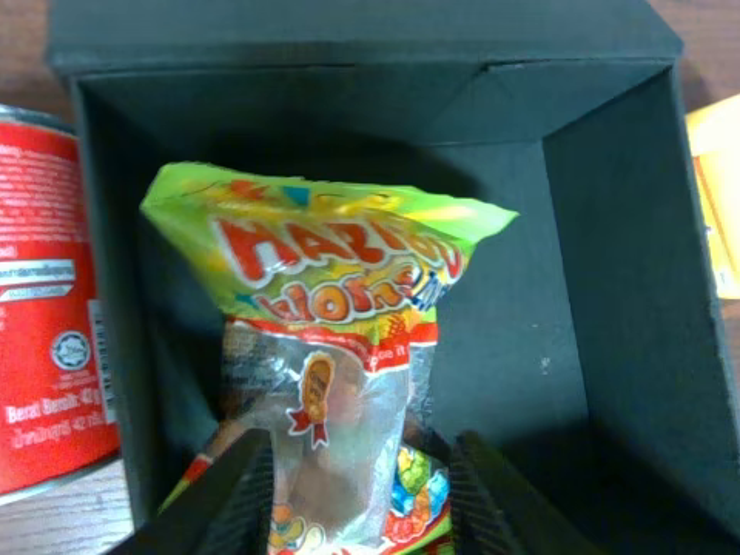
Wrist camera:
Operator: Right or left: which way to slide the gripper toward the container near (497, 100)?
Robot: Right, no doubt.
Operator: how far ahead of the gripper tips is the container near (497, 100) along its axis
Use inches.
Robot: Still 4.9 in.
